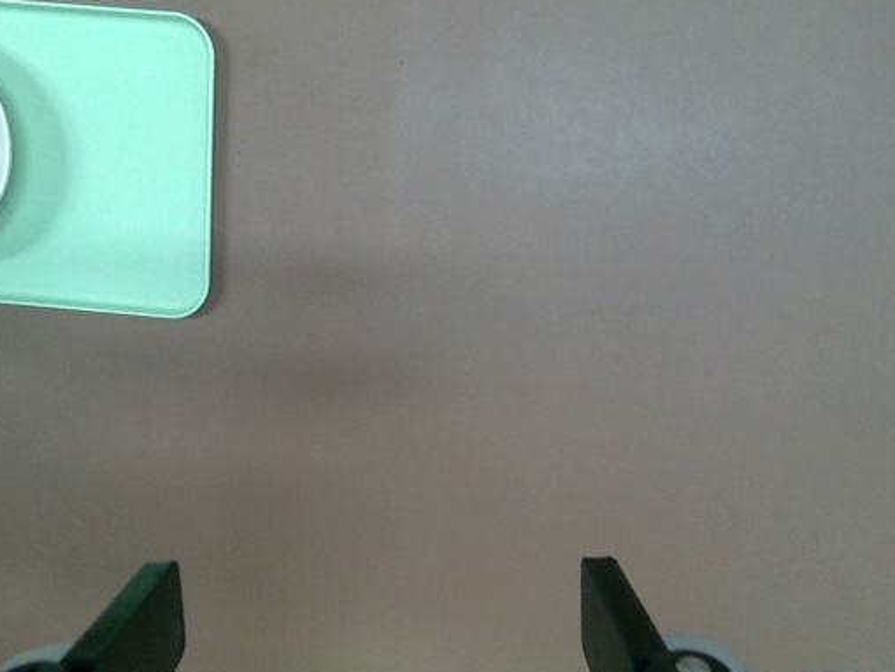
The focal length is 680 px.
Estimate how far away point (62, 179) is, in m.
0.612
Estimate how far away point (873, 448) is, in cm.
62.4
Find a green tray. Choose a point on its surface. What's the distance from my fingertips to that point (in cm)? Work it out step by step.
Where the fingertips would meet: at (382, 569), depth ≈ 16.4 cm
Green tray: at (100, 223), depth ≈ 61.8 cm
Ahead = object depth − fingertip depth = 61.8 − 16.4 = 45.4 cm
Right of the fingertips ≈ -28.7 cm
Down from the fingertips ≈ -15.0 cm
Total distance = √(ahead² + right² + down²) = √(45.4² + (-28.7)² + (-15.0)²) = 55.8 cm
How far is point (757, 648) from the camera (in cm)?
66.9
